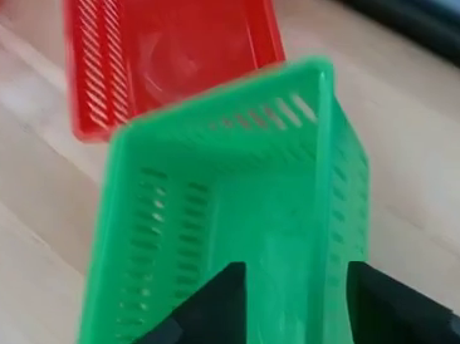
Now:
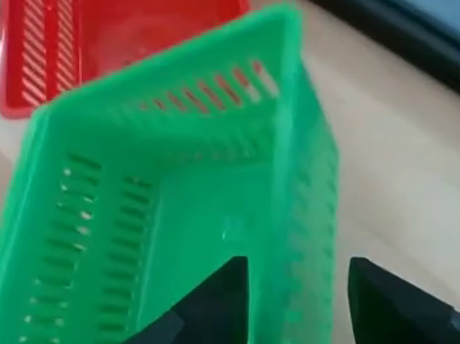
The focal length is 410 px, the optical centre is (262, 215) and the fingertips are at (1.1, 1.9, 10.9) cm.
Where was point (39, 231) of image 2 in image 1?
[124, 234]
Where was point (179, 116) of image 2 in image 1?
[231, 135]
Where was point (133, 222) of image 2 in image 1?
[196, 221]
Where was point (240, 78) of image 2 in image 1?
[283, 107]
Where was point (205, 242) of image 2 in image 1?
[255, 237]
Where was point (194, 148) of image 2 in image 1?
[244, 158]
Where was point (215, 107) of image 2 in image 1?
[262, 128]
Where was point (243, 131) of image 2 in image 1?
[286, 145]
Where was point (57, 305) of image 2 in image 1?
[141, 294]
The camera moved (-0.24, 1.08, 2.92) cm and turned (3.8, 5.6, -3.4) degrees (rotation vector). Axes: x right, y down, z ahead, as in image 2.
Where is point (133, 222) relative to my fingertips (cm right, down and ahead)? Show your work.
Match in image 1: (196, 221)
Lens distortion: small
With the camera's turn undone = (196, 221) rotated by (-3.8, -5.6, 3.4) degrees = (153, 243)
Shift in y = 243 - 222 = 21 px
Pixels from centre = 243 - 215 = 28 px
Depth = (focal length * move down - pixels from centre * move ahead) / shift = (410 * 1.08 - 28 * 2.92) / 21 = (442.8 - 81.76) / 21 = 361.04 / 21 = 17.2 cm
Right of the camera = (x - centre x) * depth / focal length = (133 - 262) * 17.2 / 410 = -5.4 cm
Down from the camera = (y - centre y) * depth / focal length = (222 - 215) * 17.2 / 410 = 0.3 cm
From the fingertips = (right, down, depth) - fingertips = (-5.4, 0.3, 17.2) - (1.1, 1.9, 10.9) = (-6.5, -1.6, 6.3) cm
Is that point where the fingertips would close? no
